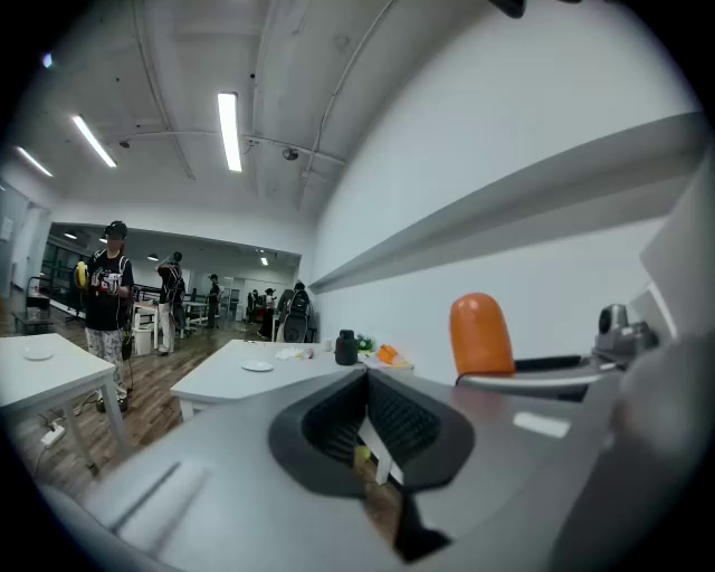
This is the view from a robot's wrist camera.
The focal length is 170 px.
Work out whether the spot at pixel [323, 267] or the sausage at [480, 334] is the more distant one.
the spot at pixel [323, 267]
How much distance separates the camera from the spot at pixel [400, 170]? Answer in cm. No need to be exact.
81cm
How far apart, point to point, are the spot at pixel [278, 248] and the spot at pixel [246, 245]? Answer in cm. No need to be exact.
59cm
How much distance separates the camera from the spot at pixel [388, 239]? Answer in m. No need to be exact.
0.86m
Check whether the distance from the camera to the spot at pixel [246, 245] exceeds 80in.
yes
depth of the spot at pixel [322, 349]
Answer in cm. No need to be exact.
126cm
